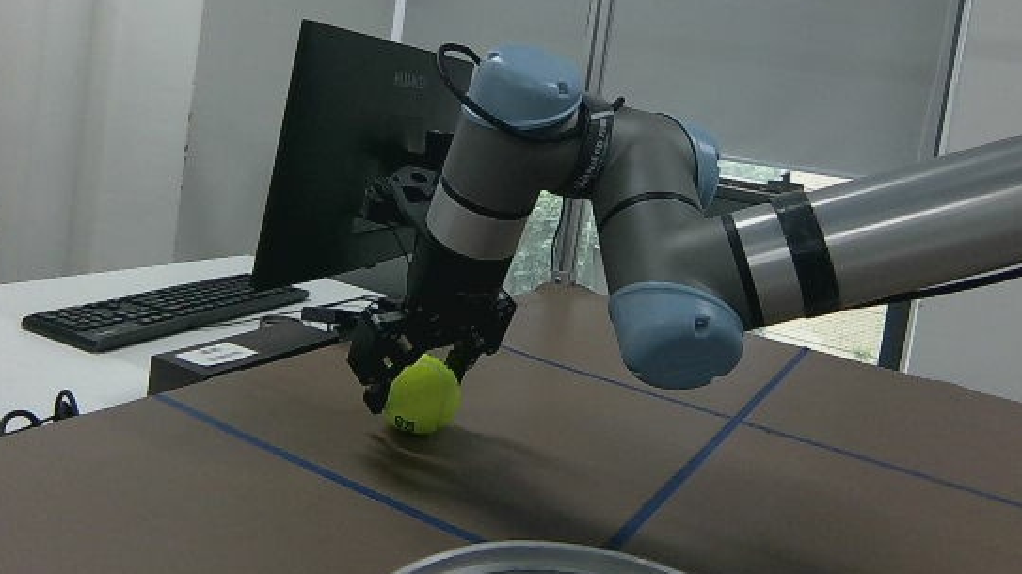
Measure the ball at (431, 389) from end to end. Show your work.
Real span ≈ 6.4 cm
Edges: (395, 426), (451, 370)
Span in the image = √((451 - 395)² + (426 - 370)²) = 79 px
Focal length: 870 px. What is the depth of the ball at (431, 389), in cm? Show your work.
Distance from the camera = focal length × real span / span in the image = 870 × 6.4 / 79 = 70.5 cm
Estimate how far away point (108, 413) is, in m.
0.690
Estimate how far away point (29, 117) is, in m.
2.327
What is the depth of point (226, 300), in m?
1.334
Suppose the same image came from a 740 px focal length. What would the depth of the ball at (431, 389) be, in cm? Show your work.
Distance from the camera = focal length × real span / span in the image = 740 × 6.4 / 79 = 59.9 cm
